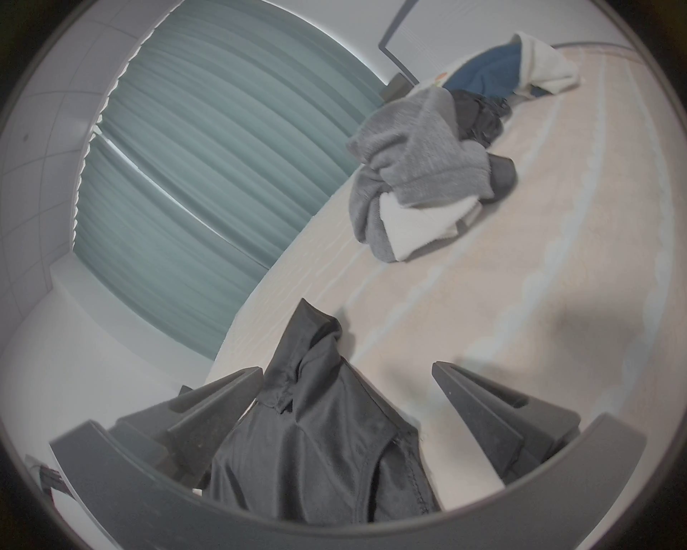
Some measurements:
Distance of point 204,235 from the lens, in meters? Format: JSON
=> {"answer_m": 1.286}
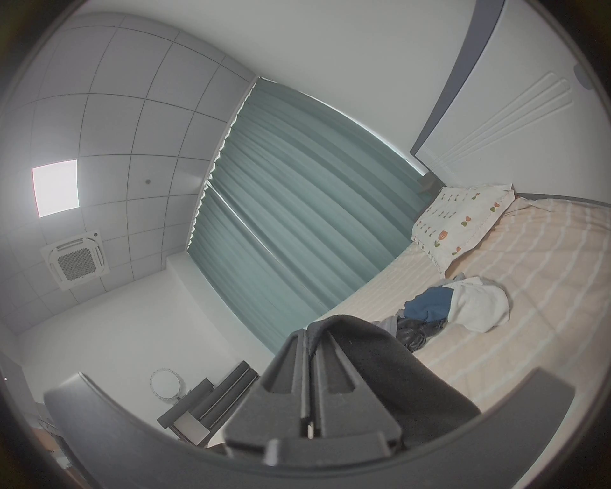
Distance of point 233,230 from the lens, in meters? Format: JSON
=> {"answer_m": 2.245}
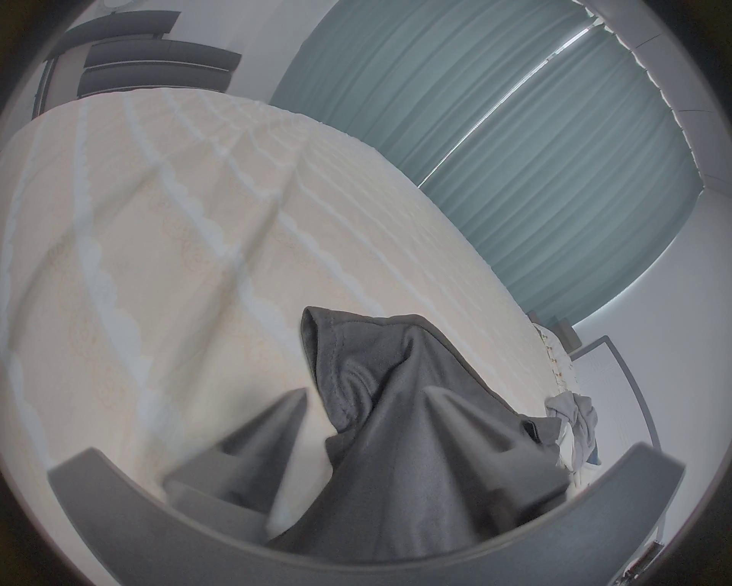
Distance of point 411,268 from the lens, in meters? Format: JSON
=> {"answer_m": 0.267}
